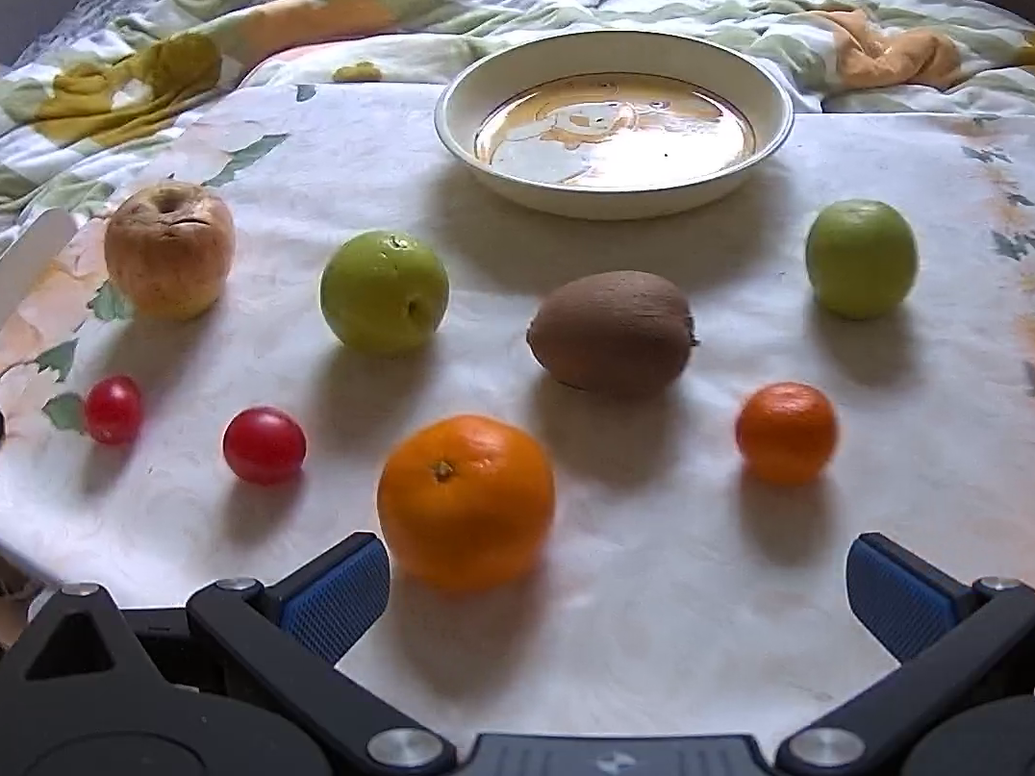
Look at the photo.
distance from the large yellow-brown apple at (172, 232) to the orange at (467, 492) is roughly 0.201m
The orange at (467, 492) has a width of 0.055m.
